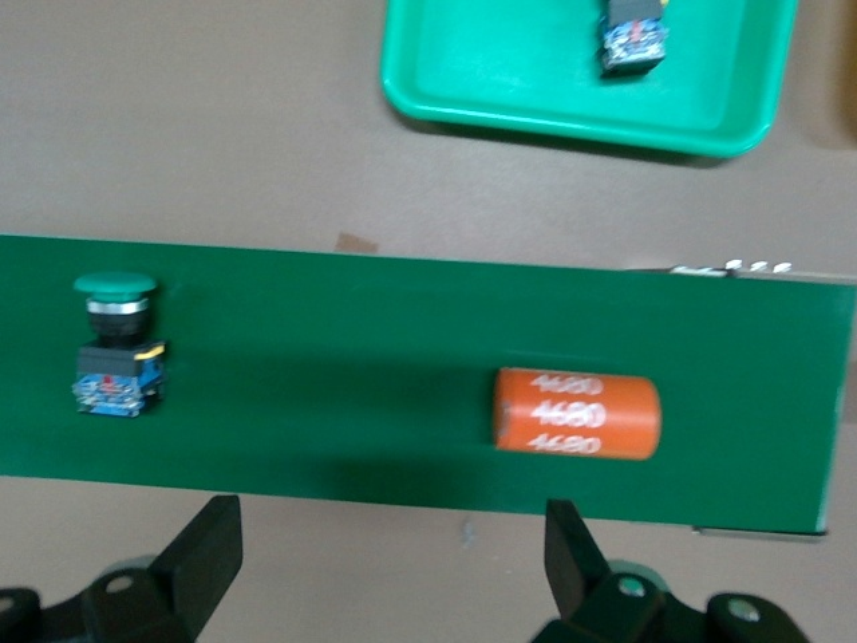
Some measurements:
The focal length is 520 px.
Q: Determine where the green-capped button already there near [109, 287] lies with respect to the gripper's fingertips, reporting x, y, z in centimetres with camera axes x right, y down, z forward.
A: (-16.8, -8.0, 12.0)
